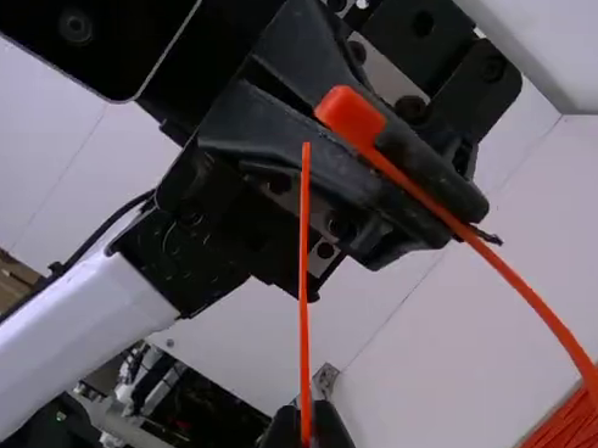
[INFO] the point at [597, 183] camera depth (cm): 66.4
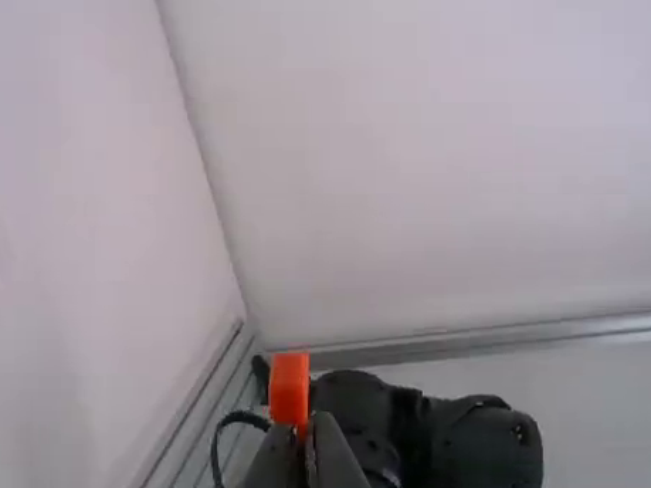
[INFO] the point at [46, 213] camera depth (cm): 54.4
